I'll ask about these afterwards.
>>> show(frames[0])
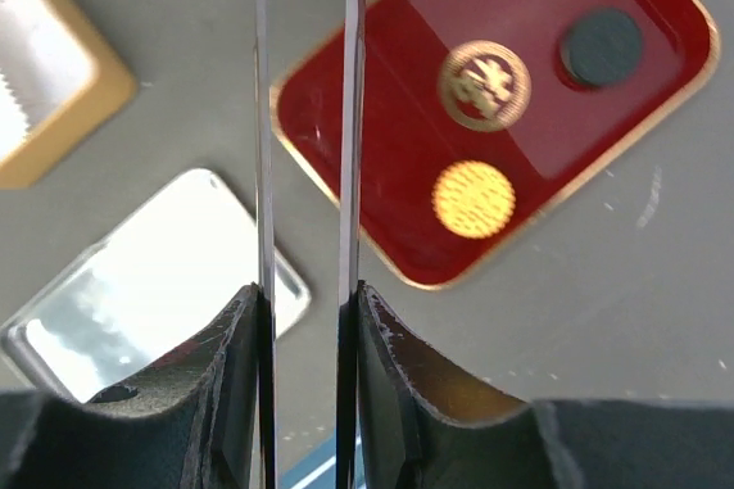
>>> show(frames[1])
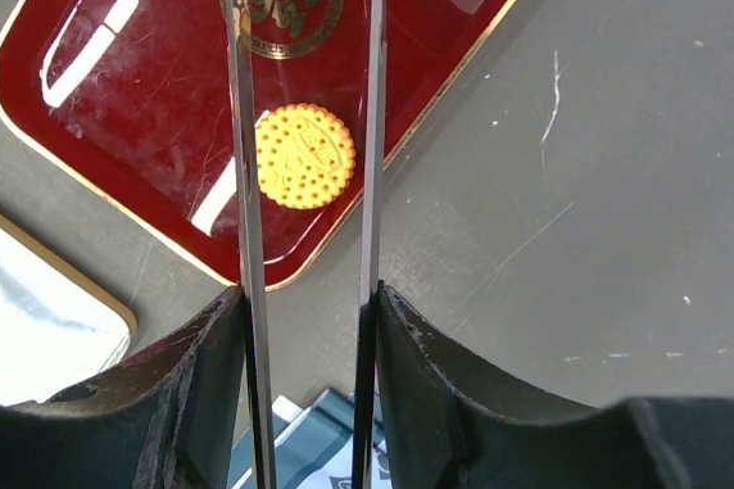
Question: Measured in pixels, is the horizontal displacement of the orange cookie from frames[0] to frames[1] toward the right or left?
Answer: Left

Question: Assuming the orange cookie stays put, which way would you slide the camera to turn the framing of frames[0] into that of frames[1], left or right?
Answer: Right

